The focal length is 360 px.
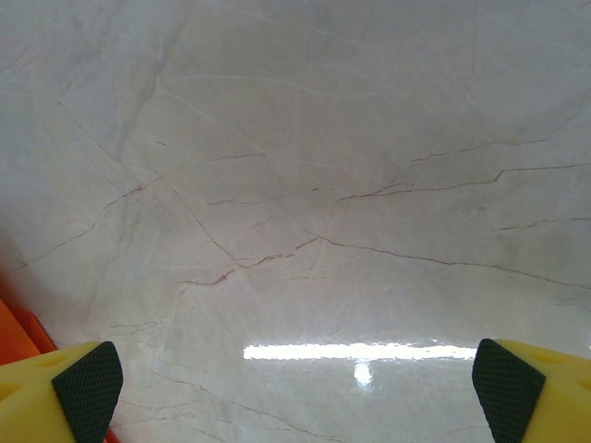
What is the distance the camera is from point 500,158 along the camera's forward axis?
0.349 feet

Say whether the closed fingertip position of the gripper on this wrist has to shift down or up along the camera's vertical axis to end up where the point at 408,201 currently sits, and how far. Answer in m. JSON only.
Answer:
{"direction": "up", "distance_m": 0.042}

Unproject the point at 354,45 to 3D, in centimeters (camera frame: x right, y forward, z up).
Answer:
(2.0, 11.5, 5.7)

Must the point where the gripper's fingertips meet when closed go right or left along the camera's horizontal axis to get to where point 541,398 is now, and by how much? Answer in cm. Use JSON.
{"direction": "right", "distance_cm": 4.7}

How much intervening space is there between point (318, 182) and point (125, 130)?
0.292 ft

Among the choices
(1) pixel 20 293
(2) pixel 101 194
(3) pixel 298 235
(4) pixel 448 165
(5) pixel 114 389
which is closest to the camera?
(5) pixel 114 389

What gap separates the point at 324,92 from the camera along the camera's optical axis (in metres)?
0.122

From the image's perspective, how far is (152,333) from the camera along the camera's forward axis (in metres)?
0.171

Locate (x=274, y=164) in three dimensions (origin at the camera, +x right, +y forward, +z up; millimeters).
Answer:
(-6, 133, 21)

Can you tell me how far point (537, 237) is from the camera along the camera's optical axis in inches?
4.19

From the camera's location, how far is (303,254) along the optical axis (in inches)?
5.32

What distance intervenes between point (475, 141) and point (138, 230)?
0.454ft

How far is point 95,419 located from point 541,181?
133 mm

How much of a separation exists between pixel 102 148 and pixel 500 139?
156 mm

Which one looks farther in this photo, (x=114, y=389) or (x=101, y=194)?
(x=101, y=194)

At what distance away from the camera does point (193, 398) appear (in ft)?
0.555

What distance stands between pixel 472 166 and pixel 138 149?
0.129 metres

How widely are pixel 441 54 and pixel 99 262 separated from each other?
0.555 ft

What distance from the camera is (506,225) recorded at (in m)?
0.109

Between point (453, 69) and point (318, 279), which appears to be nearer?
point (453, 69)

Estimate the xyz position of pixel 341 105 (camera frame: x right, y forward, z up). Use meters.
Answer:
(0.017, 0.120, 0.039)

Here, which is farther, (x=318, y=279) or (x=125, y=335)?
(x=125, y=335)

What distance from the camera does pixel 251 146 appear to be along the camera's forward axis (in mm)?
135

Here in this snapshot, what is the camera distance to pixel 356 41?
0.377ft

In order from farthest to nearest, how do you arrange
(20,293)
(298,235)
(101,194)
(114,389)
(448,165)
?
(20,293) > (101,194) > (298,235) > (448,165) > (114,389)

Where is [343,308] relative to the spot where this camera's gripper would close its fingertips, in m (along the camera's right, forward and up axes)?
(0.018, 0.040, 0.003)

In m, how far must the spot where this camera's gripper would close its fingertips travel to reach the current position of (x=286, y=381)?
0.063
